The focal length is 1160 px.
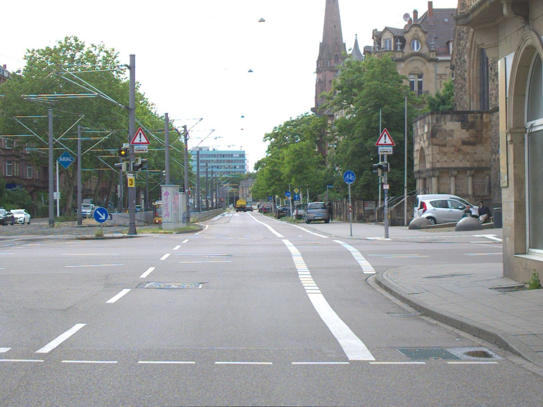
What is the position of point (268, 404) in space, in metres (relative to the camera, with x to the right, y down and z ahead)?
(-0.02, 1.47, 8.57)

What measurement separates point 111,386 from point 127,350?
2.39 meters

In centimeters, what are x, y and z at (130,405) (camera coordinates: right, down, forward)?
(-102, 147, 846)

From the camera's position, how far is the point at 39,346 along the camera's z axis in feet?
39.2

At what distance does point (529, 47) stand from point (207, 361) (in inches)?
401

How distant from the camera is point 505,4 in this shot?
61.8 feet

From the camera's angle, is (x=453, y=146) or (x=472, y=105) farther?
(x=472, y=105)

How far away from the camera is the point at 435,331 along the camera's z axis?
551 inches

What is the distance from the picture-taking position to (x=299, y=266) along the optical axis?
26284 mm

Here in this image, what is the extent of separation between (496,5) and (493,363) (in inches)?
380

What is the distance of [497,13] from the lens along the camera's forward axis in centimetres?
1971

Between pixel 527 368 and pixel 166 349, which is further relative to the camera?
pixel 166 349

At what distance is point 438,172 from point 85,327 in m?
59.8

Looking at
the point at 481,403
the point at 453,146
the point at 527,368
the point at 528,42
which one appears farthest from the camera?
the point at 453,146

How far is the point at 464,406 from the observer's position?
8548 mm

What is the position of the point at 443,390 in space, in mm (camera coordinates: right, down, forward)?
(1383, 1492, 9389)

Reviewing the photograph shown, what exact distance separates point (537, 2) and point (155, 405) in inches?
471

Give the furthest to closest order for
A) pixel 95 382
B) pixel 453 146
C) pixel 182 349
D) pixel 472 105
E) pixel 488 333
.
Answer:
pixel 472 105 → pixel 453 146 → pixel 488 333 → pixel 182 349 → pixel 95 382

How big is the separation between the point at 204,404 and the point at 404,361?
3.12 m

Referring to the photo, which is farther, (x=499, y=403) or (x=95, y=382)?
(x=95, y=382)

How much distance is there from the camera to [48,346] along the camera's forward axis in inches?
472

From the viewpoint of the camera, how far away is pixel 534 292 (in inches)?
693

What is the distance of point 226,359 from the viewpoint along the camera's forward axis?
11168mm
